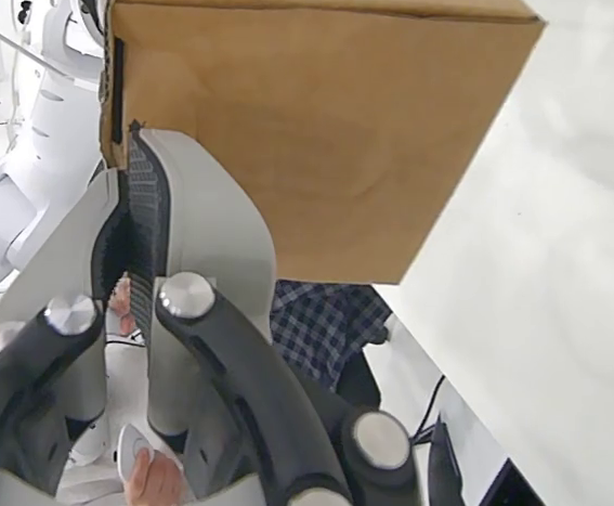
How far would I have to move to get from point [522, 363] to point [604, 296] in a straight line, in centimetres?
7.3 cm
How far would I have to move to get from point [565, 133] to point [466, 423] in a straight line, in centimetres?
62.6 cm
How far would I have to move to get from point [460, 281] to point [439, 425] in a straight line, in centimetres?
58.4 cm
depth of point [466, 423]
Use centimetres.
81.3 cm
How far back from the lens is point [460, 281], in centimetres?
35.5 cm
